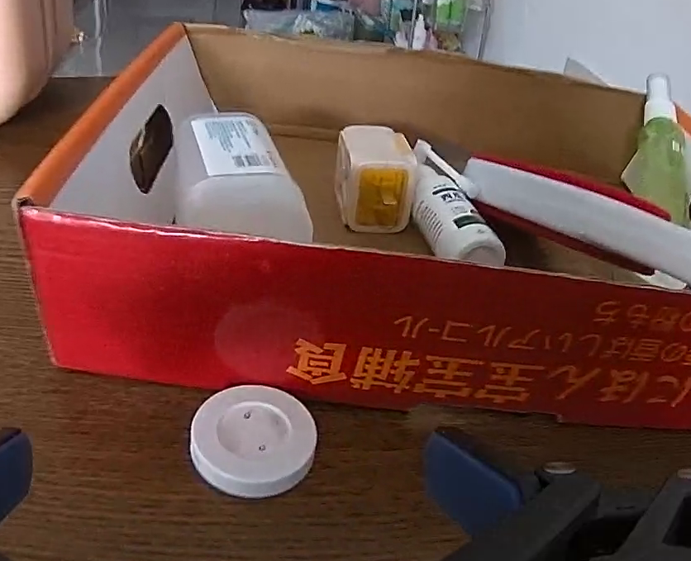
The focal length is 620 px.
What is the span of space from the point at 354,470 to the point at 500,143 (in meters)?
0.265

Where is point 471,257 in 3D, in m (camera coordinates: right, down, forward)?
(0.055, -0.010, 0.267)

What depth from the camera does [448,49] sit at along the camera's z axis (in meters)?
1.888

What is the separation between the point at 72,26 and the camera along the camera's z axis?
40.1 centimetres

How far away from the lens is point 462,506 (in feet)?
0.393

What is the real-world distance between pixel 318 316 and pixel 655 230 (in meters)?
0.126

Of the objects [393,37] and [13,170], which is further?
[393,37]

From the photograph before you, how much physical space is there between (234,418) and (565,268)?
0.199 metres

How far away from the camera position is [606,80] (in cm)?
122.1

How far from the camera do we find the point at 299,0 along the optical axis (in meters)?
2.772

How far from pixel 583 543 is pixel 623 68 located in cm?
129.3

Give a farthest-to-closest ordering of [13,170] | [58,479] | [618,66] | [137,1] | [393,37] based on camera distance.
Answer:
[137,1] → [393,37] → [618,66] → [13,170] → [58,479]

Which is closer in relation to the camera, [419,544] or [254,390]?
[419,544]

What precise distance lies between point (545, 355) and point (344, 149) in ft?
0.500

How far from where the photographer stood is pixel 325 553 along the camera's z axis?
0.170 m

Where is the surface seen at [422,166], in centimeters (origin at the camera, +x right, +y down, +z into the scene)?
(4.1, -5.9, 32.0)

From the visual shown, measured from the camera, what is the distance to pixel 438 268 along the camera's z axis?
17.3cm

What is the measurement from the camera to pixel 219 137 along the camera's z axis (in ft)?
0.743

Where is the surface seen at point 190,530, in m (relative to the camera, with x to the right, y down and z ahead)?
(-0.044, 0.074, 0.168)

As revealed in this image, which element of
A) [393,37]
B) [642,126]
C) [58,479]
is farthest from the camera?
[393,37]

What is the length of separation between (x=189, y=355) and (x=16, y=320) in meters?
0.085

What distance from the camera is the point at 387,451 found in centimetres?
20.4

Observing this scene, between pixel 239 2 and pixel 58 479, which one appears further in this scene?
pixel 239 2
